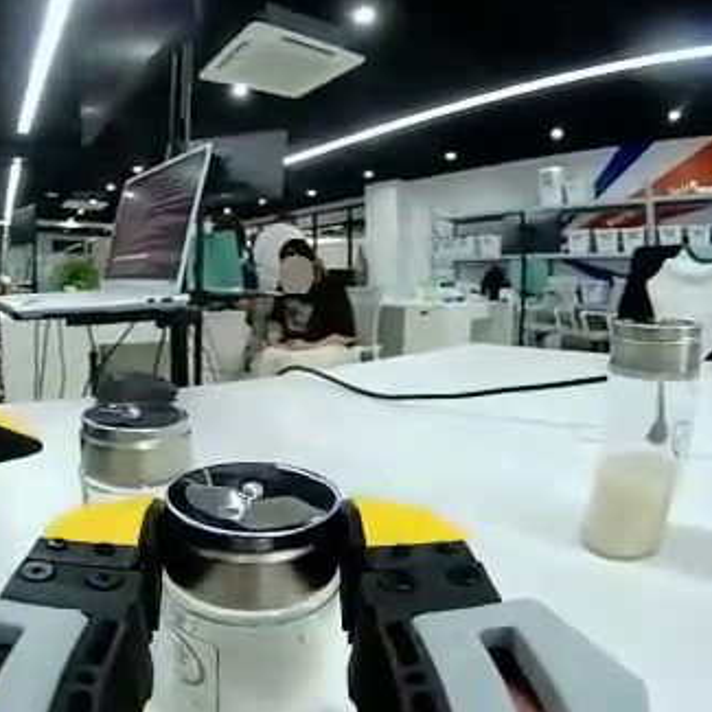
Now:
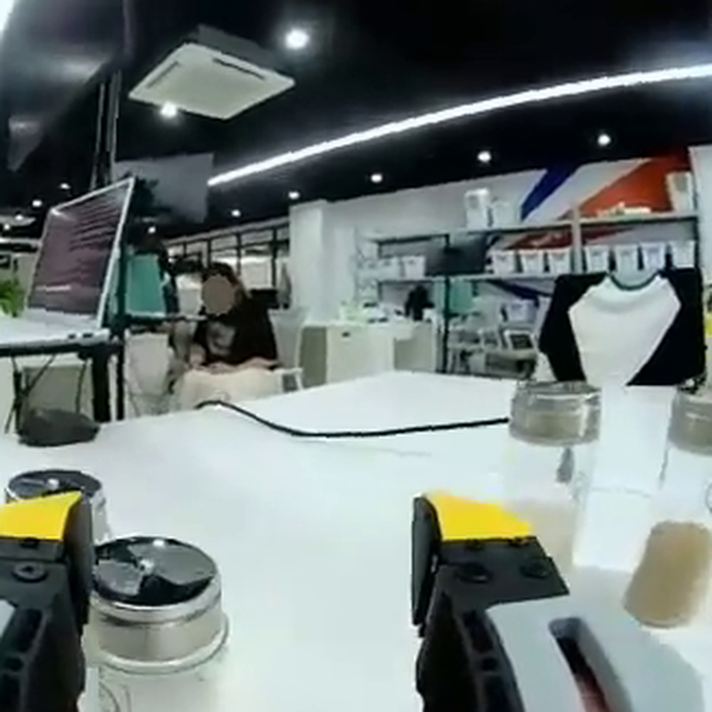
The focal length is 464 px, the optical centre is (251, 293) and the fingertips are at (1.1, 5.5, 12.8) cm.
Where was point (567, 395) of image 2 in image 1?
[668, 326]
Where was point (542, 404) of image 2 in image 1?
[643, 334]
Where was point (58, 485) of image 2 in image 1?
[138, 414]
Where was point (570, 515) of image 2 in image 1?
[671, 467]
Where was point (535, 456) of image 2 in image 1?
[635, 399]
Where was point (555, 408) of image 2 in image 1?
[657, 338]
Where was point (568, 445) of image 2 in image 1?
[664, 391]
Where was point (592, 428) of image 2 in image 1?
[693, 363]
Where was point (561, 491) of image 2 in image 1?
[658, 447]
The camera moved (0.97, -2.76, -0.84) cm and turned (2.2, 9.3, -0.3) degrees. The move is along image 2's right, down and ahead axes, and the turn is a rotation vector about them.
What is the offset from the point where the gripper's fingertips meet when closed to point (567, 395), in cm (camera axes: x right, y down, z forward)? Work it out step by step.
Same point in image 1: (668, 326)
Lens distortion: too large to triangulate
Estimated depth ≈ 18.6 cm
Right of the camera ≈ 15.6 cm
Down from the camera ≈ 5.0 cm
Offset = (right, down, depth) - fingertips = (15.6, 5.0, 18.6) - (1.1, 5.5, 12.8) = (14.5, -0.5, 5.8) cm
Between the fingers? no
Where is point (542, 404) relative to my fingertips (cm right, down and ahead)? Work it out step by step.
Same point in image 1: (643, 334)
Lens distortion: too large to triangulate
Estimated depth ≈ 19.4 cm
Right of the camera ≈ 14.5 cm
Down from the camera ≈ 5.5 cm
Offset = (right, down, depth) - fingertips = (14.5, 5.5, 19.4) - (1.1, 5.5, 12.8) = (13.4, 0.0, 6.6) cm
Between the fingers? no
